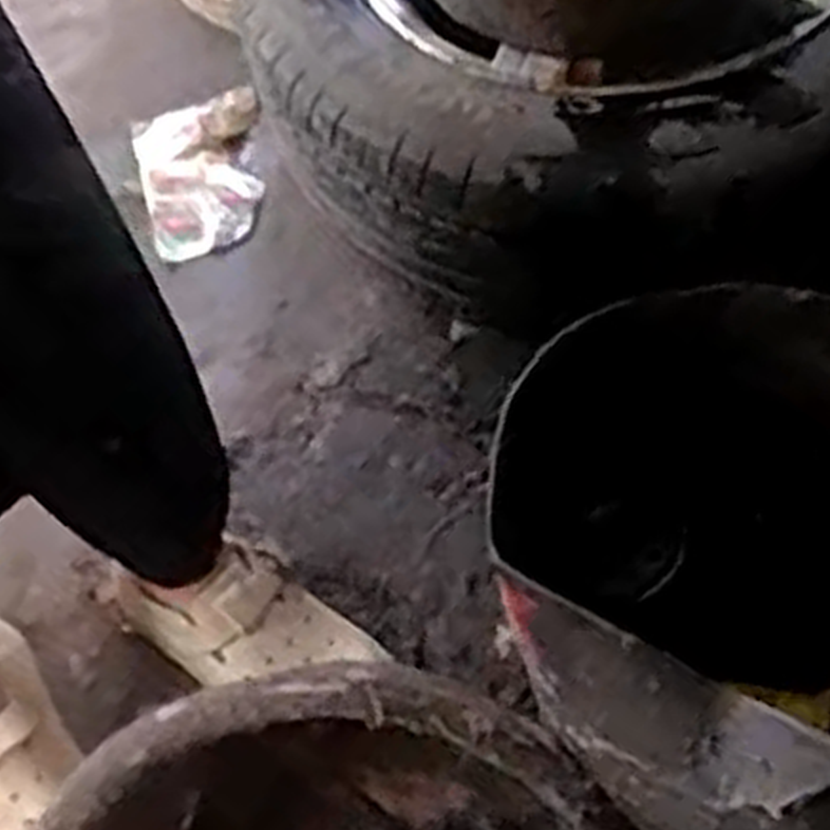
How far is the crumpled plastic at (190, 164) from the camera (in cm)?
118.2
